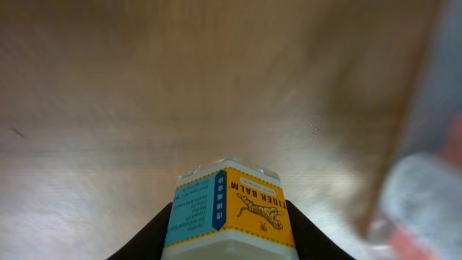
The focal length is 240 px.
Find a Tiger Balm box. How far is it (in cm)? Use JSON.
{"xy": [229, 221], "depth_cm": 6.3}
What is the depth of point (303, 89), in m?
0.17
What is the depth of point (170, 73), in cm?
16.1
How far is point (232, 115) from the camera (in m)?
0.18
